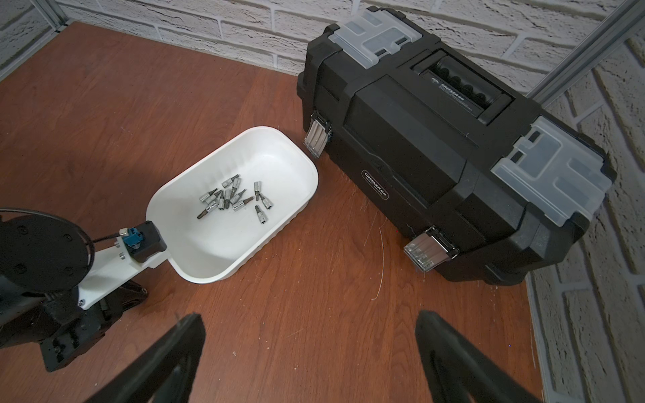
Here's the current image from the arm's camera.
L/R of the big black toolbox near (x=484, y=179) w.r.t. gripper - right
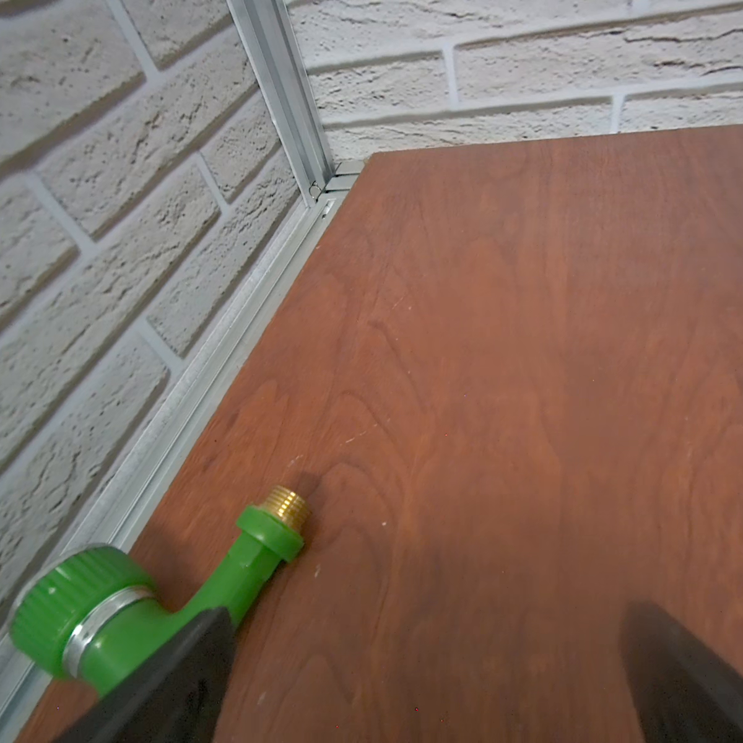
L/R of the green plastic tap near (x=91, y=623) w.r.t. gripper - left
